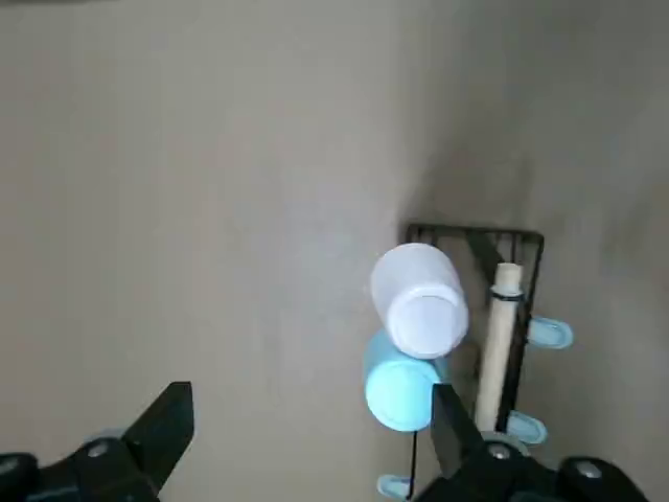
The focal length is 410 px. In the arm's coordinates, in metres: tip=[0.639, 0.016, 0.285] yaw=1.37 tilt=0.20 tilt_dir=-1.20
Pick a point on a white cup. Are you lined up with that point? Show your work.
White cup: pixel (416, 290)
Spot straight below the gripper: (378, 242)
Offset right in the picture ≈ 0.039 m
Offset up in the picture ≈ 0.002 m
Picture right, in the arm's axes = (cos(yaw), sin(yaw)) = (cos(1.37), sin(1.37)) = (0.199, 0.980)
Picture up, in the arm's axes = (-sin(yaw), cos(yaw)) = (-0.980, 0.199)
Move = offset right * picture right + offset up * picture up = 0.039 * (0.199, 0.980) + 0.002 * (-0.980, 0.199) = (0.006, 0.039) m
Goal = tip + move = (0.639, 0.016) + (0.006, 0.039) = (0.645, 0.055) m
Length of the move = sqrt(0.006^2 + 0.039^2) = 0.039 m
Lined up (within 0.02 m)? 0.039 >= 0.02, so no
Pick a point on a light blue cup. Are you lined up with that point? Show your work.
Light blue cup: pixel (400, 381)
Spot straight below the gripper: (378, 242)
Offset right in the picture ≈ 0.031 m
Offset up in the picture ≈ -0.070 m
Picture right, in the arm's axes = (cos(yaw), sin(yaw)) = (cos(1.37), sin(1.37)) = (0.199, 0.980)
Picture up, in the arm's axes = (-sin(yaw), cos(yaw)) = (-0.980, 0.199)
Move = offset right * picture right + offset up * picture up = 0.031 * (0.199, 0.980) + (-0.070) * (-0.980, 0.199) = (0.075, 0.016) m
Goal = tip + move = (0.639, 0.016) + (0.075, 0.016) = (0.714, 0.032) m
Length of the move = sqrt(0.075^2 + 0.016^2) = 0.077 m
Lined up (within 0.02 m)? 0.077 >= 0.02, so no
